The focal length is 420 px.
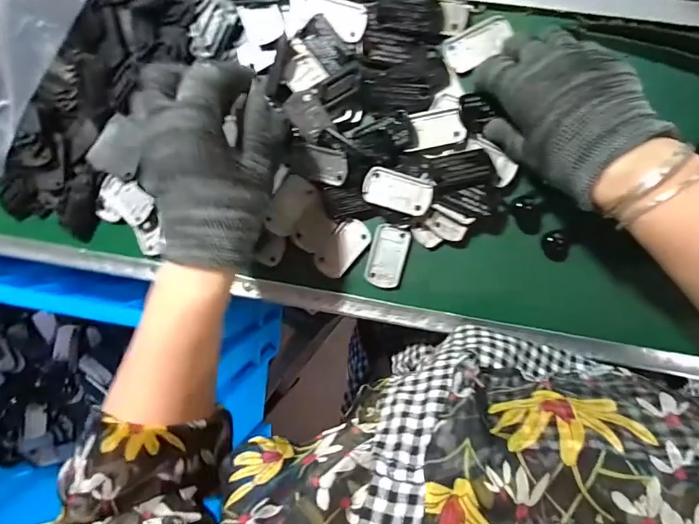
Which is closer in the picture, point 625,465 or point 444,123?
point 625,465

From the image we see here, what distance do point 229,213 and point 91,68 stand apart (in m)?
0.23

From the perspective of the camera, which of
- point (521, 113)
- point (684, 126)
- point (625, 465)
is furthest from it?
point (684, 126)

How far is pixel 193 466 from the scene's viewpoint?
30.0 cm

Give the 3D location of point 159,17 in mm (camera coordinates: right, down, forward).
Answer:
(-156, -204, 365)

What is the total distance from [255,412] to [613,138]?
0.63 m

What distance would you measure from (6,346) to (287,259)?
55.7cm

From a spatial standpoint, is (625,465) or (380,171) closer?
(625,465)

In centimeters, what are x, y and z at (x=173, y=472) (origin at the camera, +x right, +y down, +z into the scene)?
(-11.4, 13.8, 29.2)

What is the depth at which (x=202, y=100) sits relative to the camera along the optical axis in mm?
259

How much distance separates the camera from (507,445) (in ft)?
0.63

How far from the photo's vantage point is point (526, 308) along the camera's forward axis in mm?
368

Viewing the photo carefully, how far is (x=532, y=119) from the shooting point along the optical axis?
250mm

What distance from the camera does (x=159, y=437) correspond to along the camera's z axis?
282mm

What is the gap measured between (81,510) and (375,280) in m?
0.24

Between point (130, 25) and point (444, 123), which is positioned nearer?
point (444, 123)

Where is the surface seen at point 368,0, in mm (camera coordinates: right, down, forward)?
(17, -208, 334)

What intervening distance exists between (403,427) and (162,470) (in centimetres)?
16.6

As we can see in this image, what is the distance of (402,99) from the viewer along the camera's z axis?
1.081ft

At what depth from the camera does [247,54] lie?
0.36m

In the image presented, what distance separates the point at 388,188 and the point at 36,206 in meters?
0.32

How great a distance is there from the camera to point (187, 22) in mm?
362

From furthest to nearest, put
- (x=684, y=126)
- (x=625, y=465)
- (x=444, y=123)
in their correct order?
(x=684, y=126), (x=444, y=123), (x=625, y=465)
